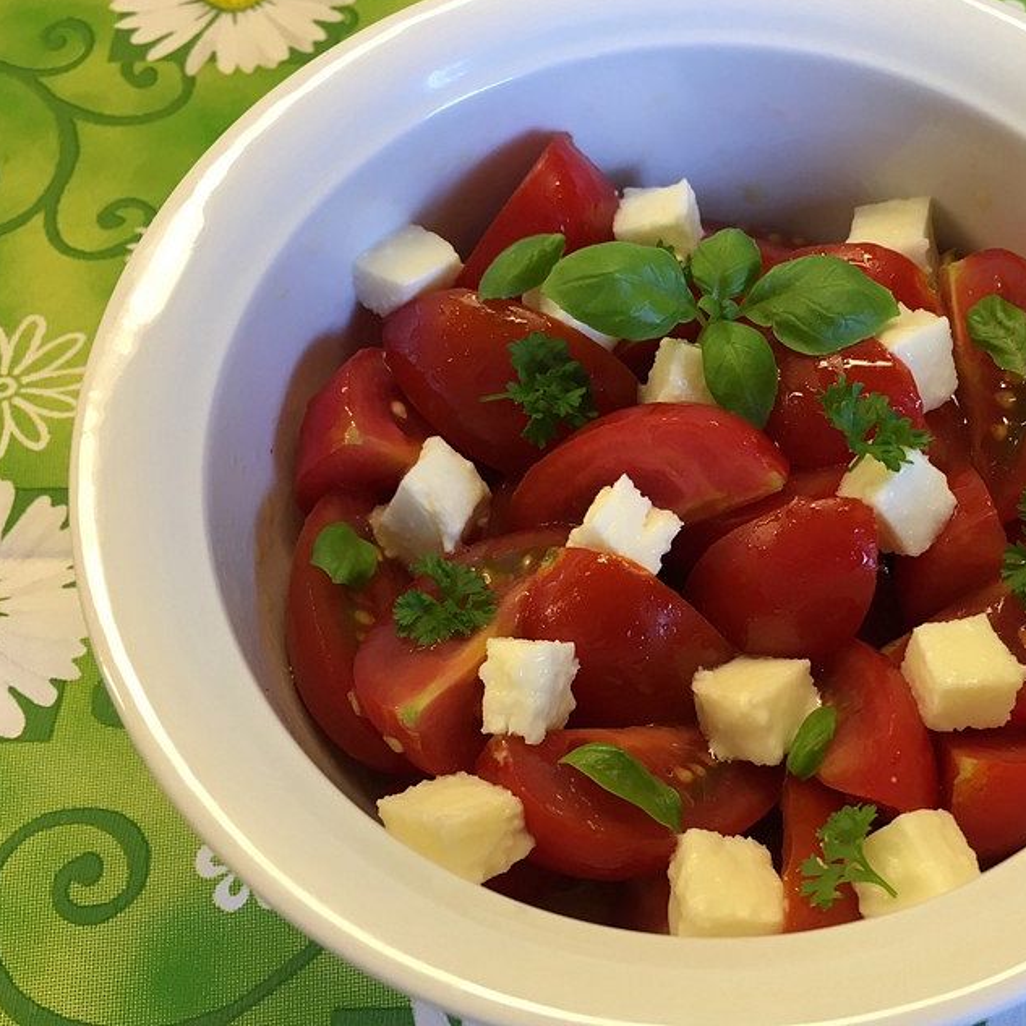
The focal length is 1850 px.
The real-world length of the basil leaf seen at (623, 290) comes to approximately 1 inch.
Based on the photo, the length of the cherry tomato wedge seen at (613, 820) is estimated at 2 inches.
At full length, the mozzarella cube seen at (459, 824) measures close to 1 inch.
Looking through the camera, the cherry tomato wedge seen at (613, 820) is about 11 inches away.
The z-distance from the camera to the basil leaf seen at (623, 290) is 12 inches.
